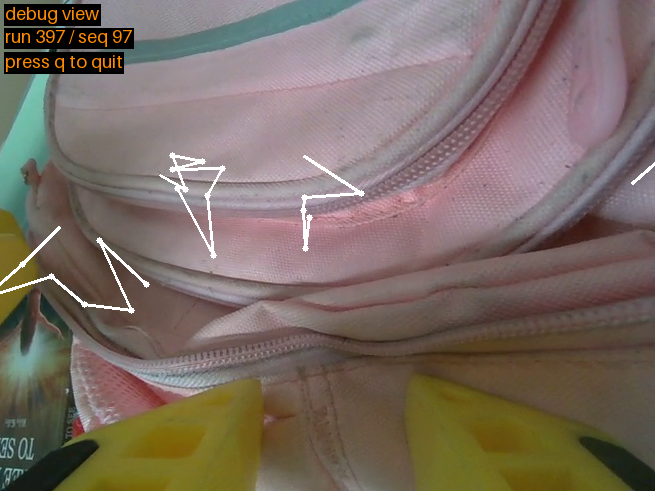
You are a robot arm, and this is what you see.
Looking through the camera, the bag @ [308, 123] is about 10.3 cm away.
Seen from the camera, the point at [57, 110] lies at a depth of 19.0 cm.
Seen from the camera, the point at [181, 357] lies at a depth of 11.4 cm.
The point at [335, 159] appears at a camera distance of 9.5 cm.
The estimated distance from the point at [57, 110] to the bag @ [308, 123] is 15.4 cm.
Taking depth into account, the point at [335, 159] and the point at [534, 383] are 6.4 cm apart.
